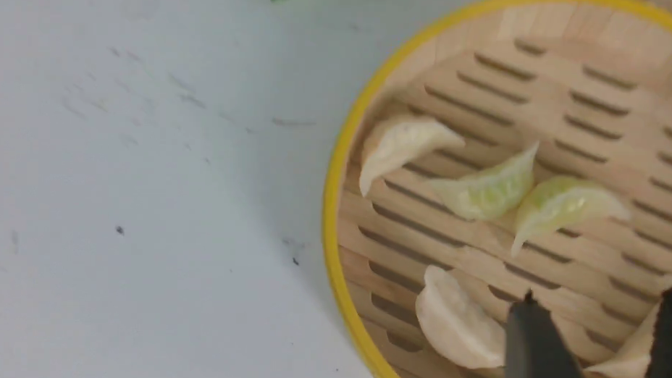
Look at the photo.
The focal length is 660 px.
Question: Pixel (440, 147) is how far from the white dumpling at (455, 324)?
Answer: 0.091 metres.

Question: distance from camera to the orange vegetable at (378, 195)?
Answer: I can't answer that: there isn't an orange vegetable in the photo.

Question: How far is the steamer at (339, 208) from where the picture was taken?
Answer: 0.336 metres.

